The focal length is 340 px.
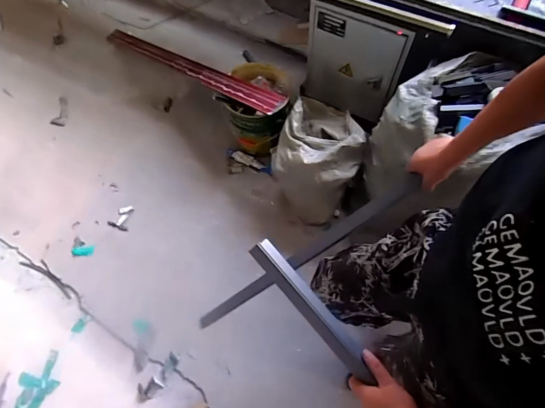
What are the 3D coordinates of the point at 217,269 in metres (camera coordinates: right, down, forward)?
(-0.251, 0.302, 1.569)

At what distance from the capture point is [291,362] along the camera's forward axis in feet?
4.482

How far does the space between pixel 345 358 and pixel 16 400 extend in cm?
142.6

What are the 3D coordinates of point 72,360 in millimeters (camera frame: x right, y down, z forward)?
(-797, 624, 1367)

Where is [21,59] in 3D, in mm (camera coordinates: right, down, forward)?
(-1608, -927, 2195)

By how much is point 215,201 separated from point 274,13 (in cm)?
142.0

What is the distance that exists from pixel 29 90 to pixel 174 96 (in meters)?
0.901

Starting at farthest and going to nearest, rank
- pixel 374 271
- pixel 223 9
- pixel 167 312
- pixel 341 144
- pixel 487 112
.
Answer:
pixel 223 9, pixel 167 312, pixel 341 144, pixel 374 271, pixel 487 112

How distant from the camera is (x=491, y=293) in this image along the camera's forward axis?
0.273 meters

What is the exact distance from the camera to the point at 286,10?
2.280 meters

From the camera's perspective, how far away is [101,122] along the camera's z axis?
6.218ft

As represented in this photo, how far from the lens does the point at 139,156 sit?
5.853 ft

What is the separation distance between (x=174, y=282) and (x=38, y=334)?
573mm

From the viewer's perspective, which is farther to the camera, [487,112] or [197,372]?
[197,372]

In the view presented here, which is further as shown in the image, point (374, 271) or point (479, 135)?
point (374, 271)

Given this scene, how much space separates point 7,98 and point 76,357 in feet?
5.442

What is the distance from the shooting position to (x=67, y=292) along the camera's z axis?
1466mm

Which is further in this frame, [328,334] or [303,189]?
[303,189]

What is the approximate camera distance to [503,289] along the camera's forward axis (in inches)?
10.45

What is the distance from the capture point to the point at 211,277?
1.551m

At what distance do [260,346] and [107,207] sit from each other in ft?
3.233

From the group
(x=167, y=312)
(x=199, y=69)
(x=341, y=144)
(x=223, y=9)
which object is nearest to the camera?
(x=341, y=144)

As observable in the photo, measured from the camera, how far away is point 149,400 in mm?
1278
